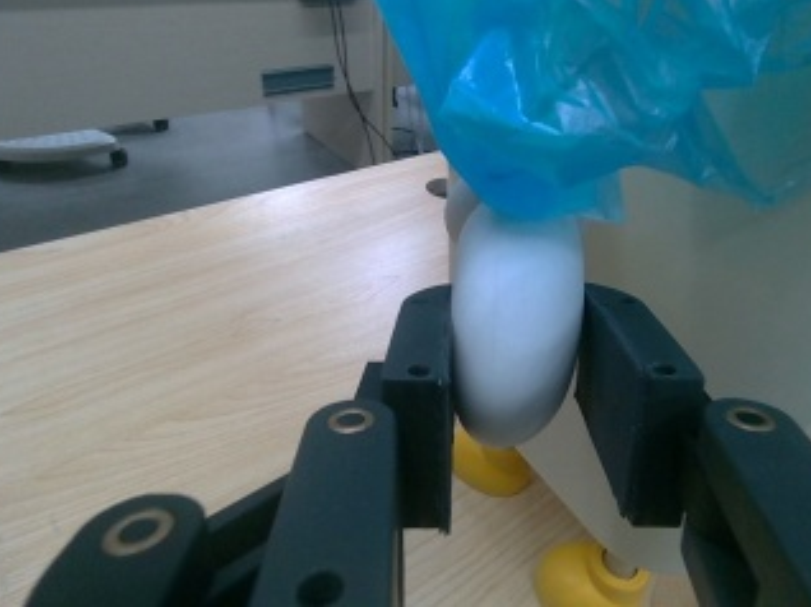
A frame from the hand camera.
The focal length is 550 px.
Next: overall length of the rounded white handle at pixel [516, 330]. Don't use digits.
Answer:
four centimetres
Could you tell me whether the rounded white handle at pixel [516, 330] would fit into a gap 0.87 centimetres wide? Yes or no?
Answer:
no
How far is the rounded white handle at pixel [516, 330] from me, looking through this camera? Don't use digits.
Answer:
nine centimetres
